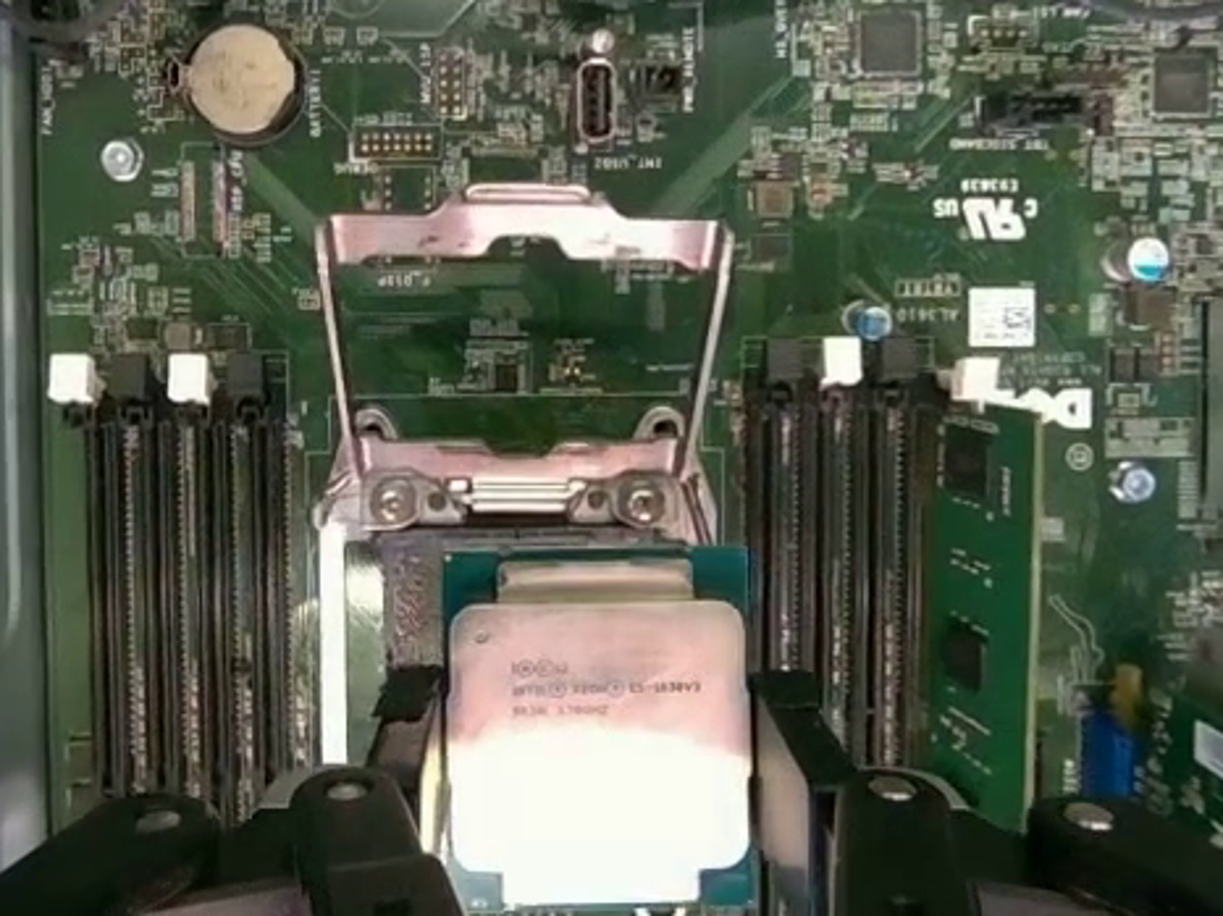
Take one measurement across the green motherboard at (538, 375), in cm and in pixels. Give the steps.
True size ≈ 21.0 cm
Endpoints: (101, 372), (1211, 381)
Size in pixels = sqrt((1211 - 101)^2 + (381 - 372)^2) = 1110 px
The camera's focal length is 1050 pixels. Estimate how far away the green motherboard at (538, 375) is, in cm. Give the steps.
Depth = focal length * true size / size in pixels = 1050 * 21.0 / 1110 = 19.9 cm
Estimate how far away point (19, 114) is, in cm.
19.2
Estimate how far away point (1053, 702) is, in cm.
20.5
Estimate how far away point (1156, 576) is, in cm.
20.4
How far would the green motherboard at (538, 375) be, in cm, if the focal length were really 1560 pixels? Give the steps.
Depth = focal length * true size / size in pixels = 1560 * 21.0 / 1110 = 29.5 cm
